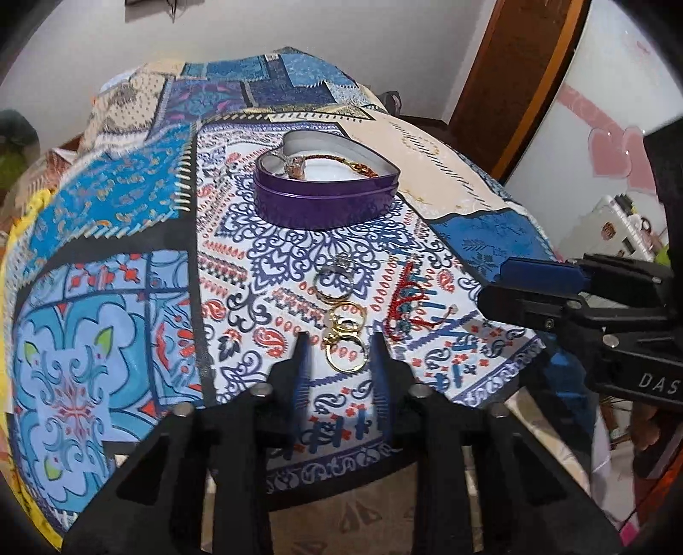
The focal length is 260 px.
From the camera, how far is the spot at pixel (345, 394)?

106 mm

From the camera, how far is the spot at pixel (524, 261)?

123 mm

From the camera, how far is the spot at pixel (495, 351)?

114 mm

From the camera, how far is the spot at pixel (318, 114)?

302 mm

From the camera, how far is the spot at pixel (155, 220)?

157 mm

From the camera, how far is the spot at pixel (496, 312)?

107 mm

